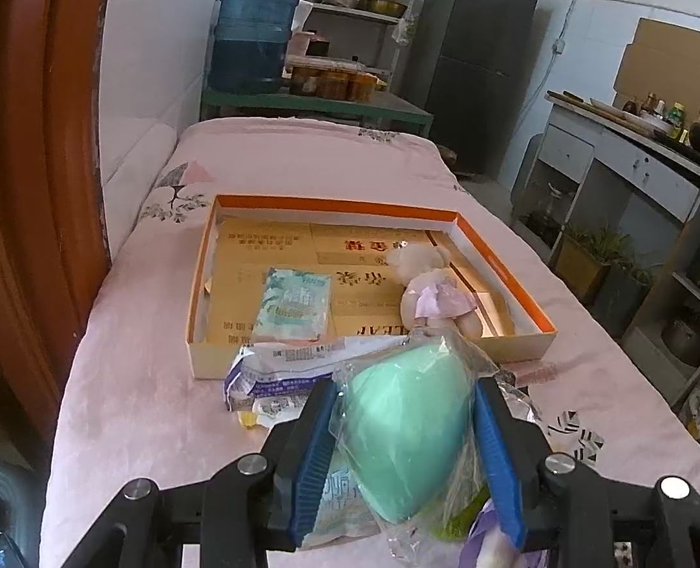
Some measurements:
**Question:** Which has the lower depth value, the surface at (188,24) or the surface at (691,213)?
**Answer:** the surface at (188,24)

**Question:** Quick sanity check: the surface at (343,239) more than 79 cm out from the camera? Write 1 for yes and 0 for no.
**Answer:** 0

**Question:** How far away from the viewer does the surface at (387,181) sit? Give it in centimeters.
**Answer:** approximately 64.0 cm

